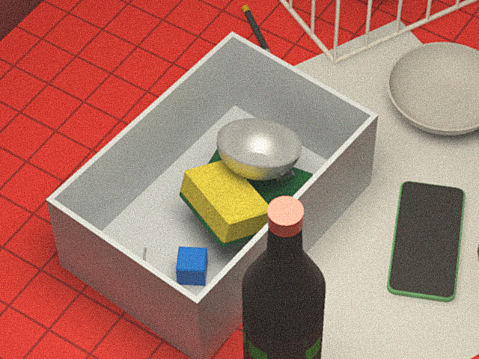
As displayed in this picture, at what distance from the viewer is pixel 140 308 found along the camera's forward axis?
1322 millimetres

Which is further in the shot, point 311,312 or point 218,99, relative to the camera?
point 218,99

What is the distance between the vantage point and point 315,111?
4.664ft

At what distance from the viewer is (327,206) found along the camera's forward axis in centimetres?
137.6

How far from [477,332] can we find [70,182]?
17.69 inches

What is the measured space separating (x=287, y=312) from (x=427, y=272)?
295 millimetres

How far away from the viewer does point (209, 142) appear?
1491 mm

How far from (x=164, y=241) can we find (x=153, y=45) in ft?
0.986

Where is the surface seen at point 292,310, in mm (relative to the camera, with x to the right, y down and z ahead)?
(46, 115, 1122)

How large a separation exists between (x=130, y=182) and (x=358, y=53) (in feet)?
1.145

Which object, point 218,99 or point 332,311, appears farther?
point 218,99

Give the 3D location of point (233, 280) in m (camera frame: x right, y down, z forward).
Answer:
(-0.006, 0.100, 1.265)

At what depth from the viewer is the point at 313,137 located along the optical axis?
1459mm

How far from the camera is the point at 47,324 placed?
134.7 centimetres

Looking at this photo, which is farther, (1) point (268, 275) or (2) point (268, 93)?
(2) point (268, 93)

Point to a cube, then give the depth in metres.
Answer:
[191, 265], 1.349 metres

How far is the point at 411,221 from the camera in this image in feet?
4.627

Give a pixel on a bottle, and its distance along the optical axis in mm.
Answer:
(283, 292), 1112 mm

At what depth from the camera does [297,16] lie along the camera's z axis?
1.608m
